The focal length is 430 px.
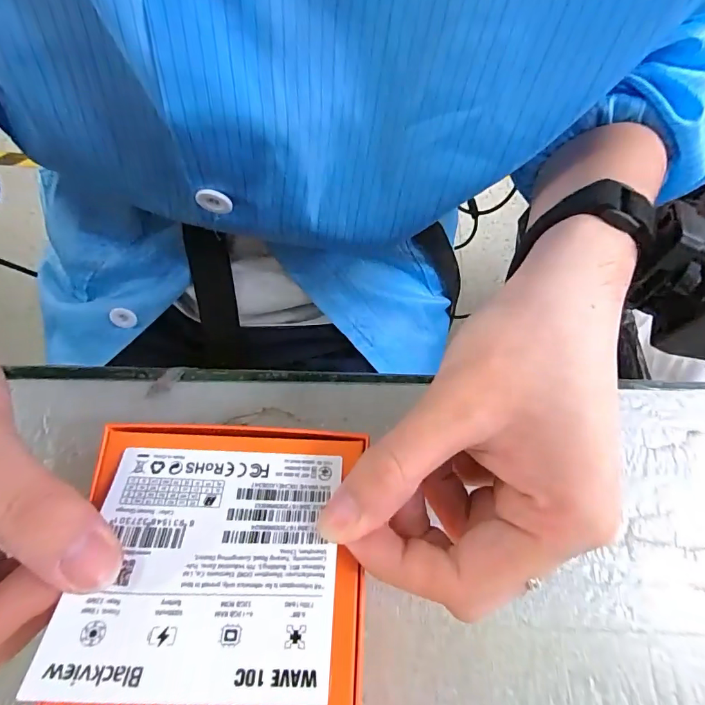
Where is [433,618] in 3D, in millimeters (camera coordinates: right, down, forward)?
(36, 116, 191)

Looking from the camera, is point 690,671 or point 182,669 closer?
point 182,669

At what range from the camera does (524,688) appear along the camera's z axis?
0.182 metres

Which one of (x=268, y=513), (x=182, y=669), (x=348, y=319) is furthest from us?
(x=348, y=319)

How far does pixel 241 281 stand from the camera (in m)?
0.346

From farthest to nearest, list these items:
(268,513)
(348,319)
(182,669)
(348,319) → (268,513) → (182,669)

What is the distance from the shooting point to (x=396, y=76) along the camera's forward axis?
0.625 feet

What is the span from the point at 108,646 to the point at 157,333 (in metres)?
0.282

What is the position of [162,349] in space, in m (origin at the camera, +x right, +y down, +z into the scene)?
(-0.160, -0.003, 0.370)

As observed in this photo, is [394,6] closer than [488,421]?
No

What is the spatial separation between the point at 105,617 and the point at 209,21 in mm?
206

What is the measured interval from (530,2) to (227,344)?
0.998ft

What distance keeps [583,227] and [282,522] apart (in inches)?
5.95

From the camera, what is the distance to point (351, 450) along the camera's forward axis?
161mm

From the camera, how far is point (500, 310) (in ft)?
0.475

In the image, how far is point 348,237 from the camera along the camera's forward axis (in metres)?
0.260

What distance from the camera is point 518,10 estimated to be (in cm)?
16.2

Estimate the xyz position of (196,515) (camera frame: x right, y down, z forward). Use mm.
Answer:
(-52, 54, 148)

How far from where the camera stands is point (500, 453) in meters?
0.137

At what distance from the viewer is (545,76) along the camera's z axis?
0.573 ft

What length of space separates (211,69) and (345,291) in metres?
0.206

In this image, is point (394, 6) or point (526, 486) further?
point (394, 6)

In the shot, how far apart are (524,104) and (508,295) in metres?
0.098
